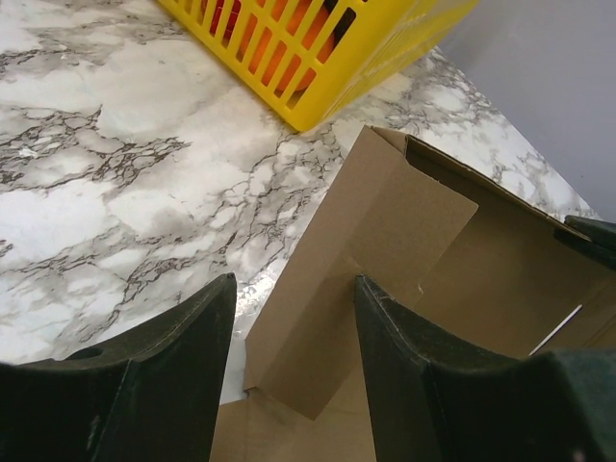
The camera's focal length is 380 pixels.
(1) Must the end effector translate rightward to align with the yellow basket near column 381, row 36? (yes/no)
Solution: Yes
(2) How far laterally do the gripper fingers have to travel to be aligned with the box near column 465, row 254?
Solution: Right: 3.5 inches
(3) The yellow basket — how far ahead of the fingertips along the approach axis?
Solution: Approximately 6.4 inches
(4) Robot, how far forward along the gripper's axis is the box near column 465, row 254 from your fingertips?
Solution: Approximately 1.5 inches
